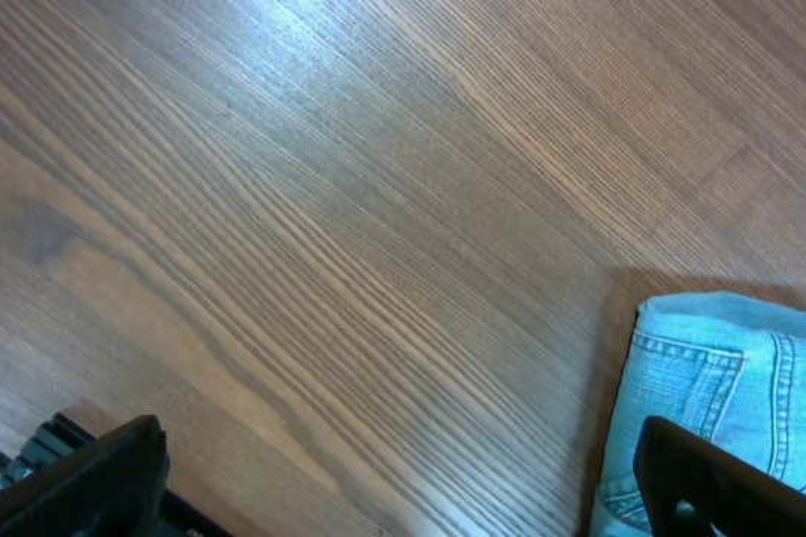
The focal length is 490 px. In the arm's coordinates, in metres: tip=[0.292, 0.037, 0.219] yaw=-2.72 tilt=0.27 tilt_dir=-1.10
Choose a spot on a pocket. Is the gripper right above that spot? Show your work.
Pocket: pixel (678, 382)
Spot straight below the gripper: (408, 254)
Error right in the picture ≈ 0.168 m
Error up in the picture ≈ -0.072 m
Picture right, in the arm's axes = (cos(yaw), sin(yaw)) = (cos(-2.72), sin(-2.72)) = (-0.912, -0.409)
Picture up, in the arm's axes = (-sin(yaw), cos(yaw)) = (0.409, -0.912)
Move = error right × picture right + error up × picture up = 0.168 × (-0.912, -0.409) + (-0.072) × (0.409, -0.912) = (-0.183, -0.003) m
New position = tip + move = (0.292, 0.037) + (-0.183, -0.003) = (0.109, 0.034) m
Length of the move = √((-0.183)² + (-0.003)²) = 0.183 m
Lined up (within 0.02 m)? 0.183 ≥ 0.02, so no
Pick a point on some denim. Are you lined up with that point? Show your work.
Denim: pixel (757, 372)
Spot straight below the gripper: (408, 254)
Error right in the picture ≈ 0.209 m
Error up in the picture ≈ -0.060 m
Picture right, in the arm's axes = (cos(yaw), sin(yaw)) = (cos(-2.72), sin(-2.72)) = (-0.912, -0.409)
Picture up, in the arm's axes = (-sin(yaw), cos(yaw)) = (0.409, -0.912)
Move = error right × picture right + error up × picture up = 0.209 × (-0.912, -0.409) + (-0.060) × (0.409, -0.912) = (-0.215, -0.031) m
New position = tip + move = (0.292, 0.037) + (-0.215, -0.031) = (0.077, 0.006) m
Length of the move = √((-0.215)² + (-0.031)²) = 0.217 m
Lined up (within 0.02 m)? 0.217 ≥ 0.02, so no
